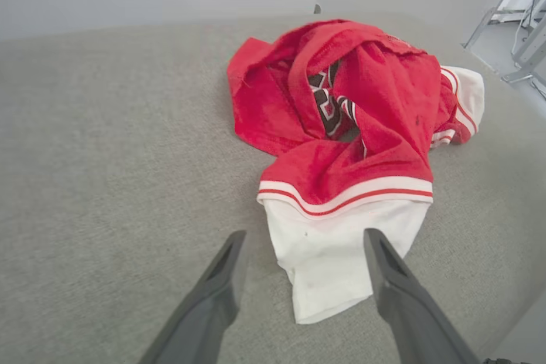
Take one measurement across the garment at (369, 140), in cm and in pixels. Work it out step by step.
True size ≈ 20.1 cm
Endpoints: (332, 20), (405, 253)
Size in the image = sqrt((405 - 332)^2 + (253 - 20)^2) = 244 px
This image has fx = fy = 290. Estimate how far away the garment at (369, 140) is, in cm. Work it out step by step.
Depth = focal length * true size / size in the image = 290 * 20.1 / 244 = 23.9 cm
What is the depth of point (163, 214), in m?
0.203
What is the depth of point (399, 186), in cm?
21.1
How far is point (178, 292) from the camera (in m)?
0.183
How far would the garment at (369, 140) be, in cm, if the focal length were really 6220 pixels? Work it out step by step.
Depth = focal length * true size / size in the image = 6220 * 20.1 / 244 = 512.4 cm
